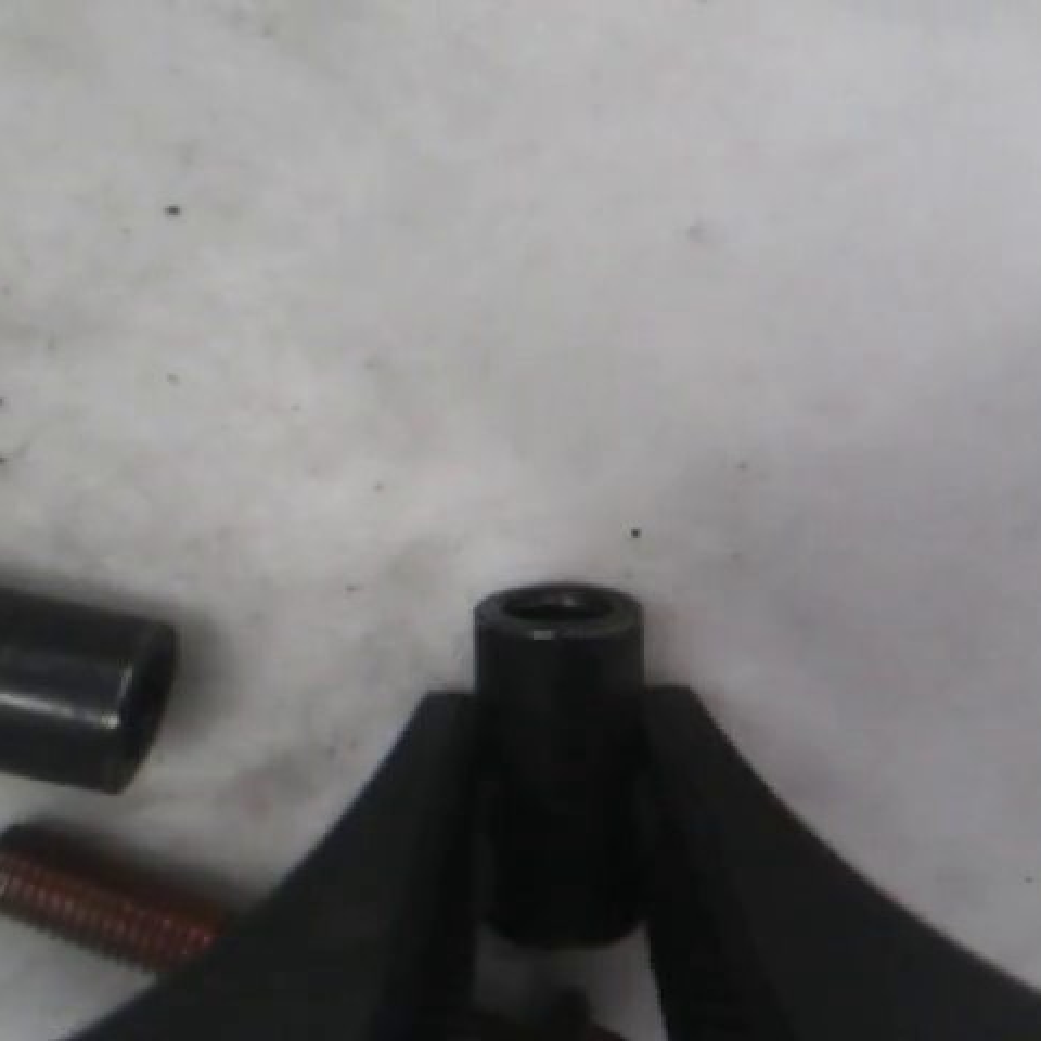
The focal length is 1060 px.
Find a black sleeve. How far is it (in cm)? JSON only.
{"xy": [556, 747], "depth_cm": 10.5}
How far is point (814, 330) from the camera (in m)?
0.118
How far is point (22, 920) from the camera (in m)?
0.117
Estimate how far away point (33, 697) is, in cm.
10.5
